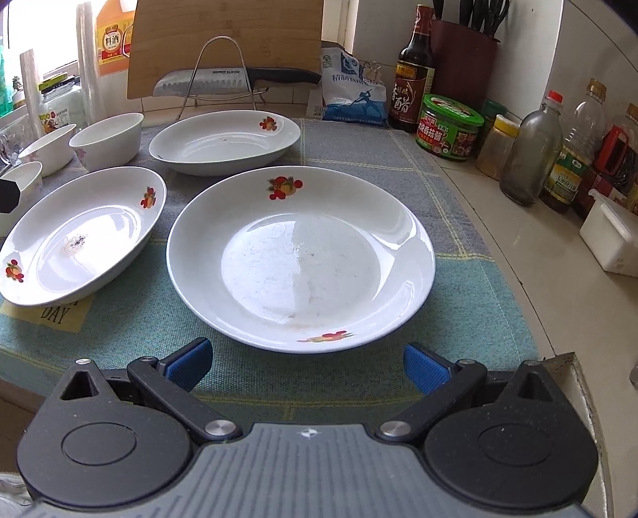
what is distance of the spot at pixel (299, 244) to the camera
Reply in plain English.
From the lens, the spot at pixel (299, 244) is about 0.228 m away.

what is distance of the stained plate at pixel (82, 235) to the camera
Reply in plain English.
From the lens, the stained plate at pixel (82, 235) is about 0.217 m away.

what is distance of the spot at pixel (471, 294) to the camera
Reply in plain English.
From the lens, the spot at pixel (471, 294) is about 0.212 m away.

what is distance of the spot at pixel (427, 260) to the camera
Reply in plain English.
From the lens, the spot at pixel (427, 260) is about 0.189 m away.

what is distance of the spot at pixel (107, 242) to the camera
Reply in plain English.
From the lens, the spot at pixel (107, 242) is about 0.214 m away.

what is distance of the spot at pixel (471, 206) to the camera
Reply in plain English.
From the lens, the spot at pixel (471, 206) is about 0.311 m away.

